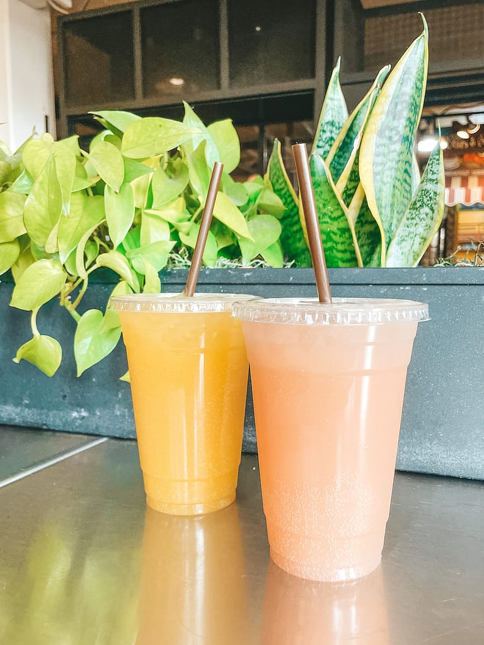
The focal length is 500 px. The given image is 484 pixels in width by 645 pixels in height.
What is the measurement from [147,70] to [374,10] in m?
1.00

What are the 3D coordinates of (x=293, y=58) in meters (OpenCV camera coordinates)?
(0.21, -1.06, 2.00)

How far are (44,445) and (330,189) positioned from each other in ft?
1.58

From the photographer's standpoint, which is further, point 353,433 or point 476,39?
point 476,39

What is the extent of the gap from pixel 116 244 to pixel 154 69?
2031mm

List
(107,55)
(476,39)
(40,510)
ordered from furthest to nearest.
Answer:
1. (107,55)
2. (476,39)
3. (40,510)

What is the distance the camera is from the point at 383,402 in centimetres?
36

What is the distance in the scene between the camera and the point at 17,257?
0.63 meters

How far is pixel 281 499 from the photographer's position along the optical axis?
38cm

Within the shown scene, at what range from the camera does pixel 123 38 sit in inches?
89.5

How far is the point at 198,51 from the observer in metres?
2.16

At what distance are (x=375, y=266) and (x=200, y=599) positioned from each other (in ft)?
1.29

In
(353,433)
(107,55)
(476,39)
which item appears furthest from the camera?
(107,55)

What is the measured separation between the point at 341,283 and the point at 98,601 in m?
0.36

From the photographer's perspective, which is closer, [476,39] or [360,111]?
[360,111]

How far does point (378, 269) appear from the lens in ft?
1.71

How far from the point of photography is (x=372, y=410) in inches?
13.8

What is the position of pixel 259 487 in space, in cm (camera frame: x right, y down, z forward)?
(2, 18, 53)

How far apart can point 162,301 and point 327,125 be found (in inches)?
13.9

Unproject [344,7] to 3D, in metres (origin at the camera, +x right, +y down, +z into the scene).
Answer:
(0.38, -1.17, 1.86)

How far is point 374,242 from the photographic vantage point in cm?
59

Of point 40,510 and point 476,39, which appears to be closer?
point 40,510

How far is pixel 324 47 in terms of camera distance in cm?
189
